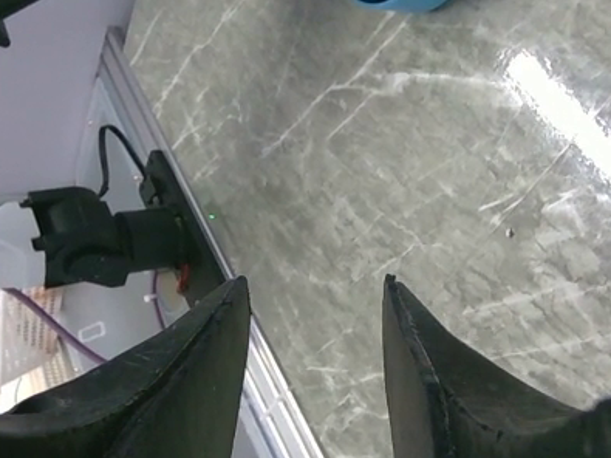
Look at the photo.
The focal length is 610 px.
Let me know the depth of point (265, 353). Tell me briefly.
The estimated depth of point (265, 353) from the camera is 21.4 inches.

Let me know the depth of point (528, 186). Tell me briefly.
The estimated depth of point (528, 186) from the camera is 12.4 inches.

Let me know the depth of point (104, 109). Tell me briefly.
The estimated depth of point (104, 109) from the camera is 31.3 inches.

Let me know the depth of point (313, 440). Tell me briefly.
The estimated depth of point (313, 440) from the camera is 19.7 inches.

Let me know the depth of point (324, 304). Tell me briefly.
The estimated depth of point (324, 304) from the camera is 18.5 inches.

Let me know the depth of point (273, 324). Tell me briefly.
The estimated depth of point (273, 324) from the camera is 20.9 inches.

